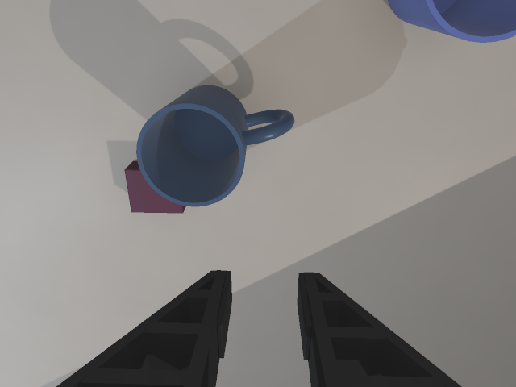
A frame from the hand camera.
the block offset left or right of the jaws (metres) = 0.11 to the left
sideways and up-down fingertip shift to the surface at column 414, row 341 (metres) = 0.18 to the right and 0.26 down
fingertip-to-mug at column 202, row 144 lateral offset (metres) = 0.06 to the left
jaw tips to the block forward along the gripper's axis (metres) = 0.18
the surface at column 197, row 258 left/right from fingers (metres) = 0.07 to the left
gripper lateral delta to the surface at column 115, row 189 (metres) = 0.15 to the left
